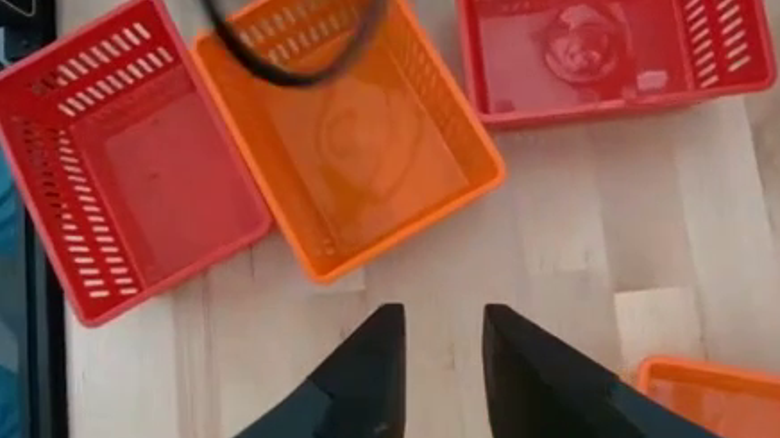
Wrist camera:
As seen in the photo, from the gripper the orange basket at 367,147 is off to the left.
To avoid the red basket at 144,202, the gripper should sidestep right.
